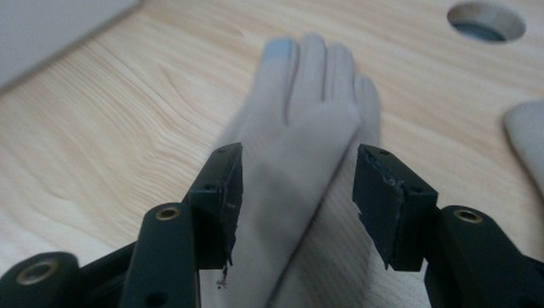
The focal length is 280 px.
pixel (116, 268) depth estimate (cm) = 6.4
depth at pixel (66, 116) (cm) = 17.2
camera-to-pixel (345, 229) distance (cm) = 10.0
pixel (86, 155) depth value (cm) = 15.6
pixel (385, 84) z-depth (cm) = 17.2
